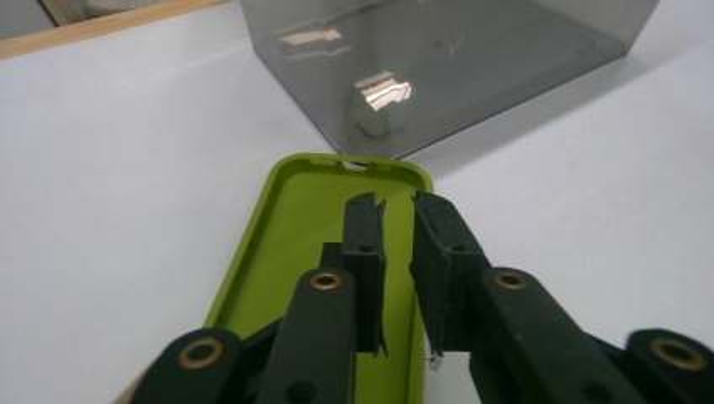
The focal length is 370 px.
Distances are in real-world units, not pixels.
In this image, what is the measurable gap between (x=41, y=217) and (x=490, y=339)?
0.210 metres

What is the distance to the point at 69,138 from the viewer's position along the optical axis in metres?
0.212

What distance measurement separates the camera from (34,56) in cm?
27.4

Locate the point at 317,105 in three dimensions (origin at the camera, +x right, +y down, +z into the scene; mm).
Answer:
(-21, -50, 190)

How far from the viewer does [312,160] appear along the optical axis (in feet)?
0.599

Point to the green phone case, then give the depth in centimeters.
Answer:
(303, 244), 15.9 centimeters

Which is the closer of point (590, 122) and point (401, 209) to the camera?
point (401, 209)

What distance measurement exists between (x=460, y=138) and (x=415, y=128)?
0.113 feet

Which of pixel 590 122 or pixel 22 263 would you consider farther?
pixel 590 122

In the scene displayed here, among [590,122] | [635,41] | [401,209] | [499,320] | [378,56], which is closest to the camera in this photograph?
[499,320]

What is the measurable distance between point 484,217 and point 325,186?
76mm

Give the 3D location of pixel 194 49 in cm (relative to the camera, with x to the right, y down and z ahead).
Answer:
(-12.2, -11.3, 27.1)

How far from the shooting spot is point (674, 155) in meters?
0.188

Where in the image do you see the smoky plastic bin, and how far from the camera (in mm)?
(472, 58), 167 mm

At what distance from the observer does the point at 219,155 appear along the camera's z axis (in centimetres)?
19.8

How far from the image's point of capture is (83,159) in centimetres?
20.1

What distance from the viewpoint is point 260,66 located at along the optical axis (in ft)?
0.829

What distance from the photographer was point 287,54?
0.651ft

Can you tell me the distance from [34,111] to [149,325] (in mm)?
185
